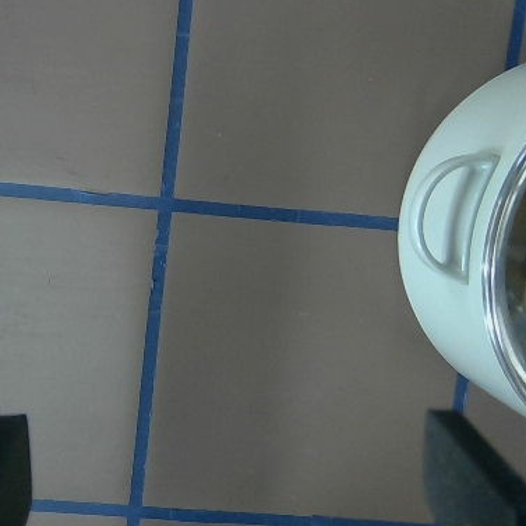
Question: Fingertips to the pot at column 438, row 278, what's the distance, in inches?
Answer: 10.5

